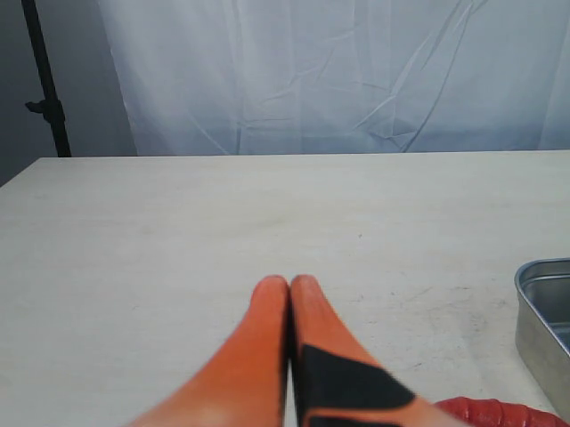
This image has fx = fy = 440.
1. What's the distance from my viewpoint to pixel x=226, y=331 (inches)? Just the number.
14.7
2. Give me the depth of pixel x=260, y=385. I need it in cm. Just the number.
6.8
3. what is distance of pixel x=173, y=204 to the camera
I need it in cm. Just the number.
57.1
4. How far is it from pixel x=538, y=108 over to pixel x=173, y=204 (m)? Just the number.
0.602
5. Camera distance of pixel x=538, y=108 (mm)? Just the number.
727
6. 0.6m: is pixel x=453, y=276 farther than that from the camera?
no
